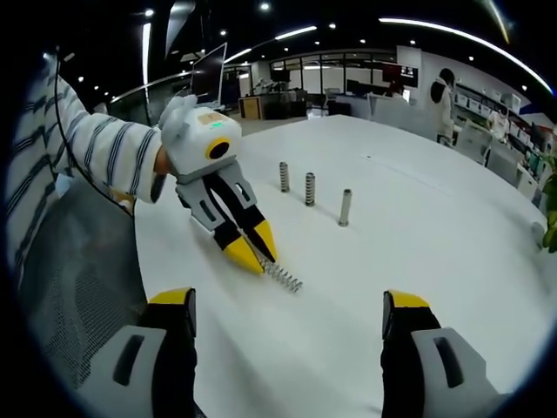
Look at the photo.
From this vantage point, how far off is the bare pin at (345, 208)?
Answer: 250 mm
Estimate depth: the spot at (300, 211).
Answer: 303 mm
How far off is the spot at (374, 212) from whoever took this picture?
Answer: 289 mm
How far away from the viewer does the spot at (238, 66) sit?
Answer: 4466 mm
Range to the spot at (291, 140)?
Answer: 610 mm
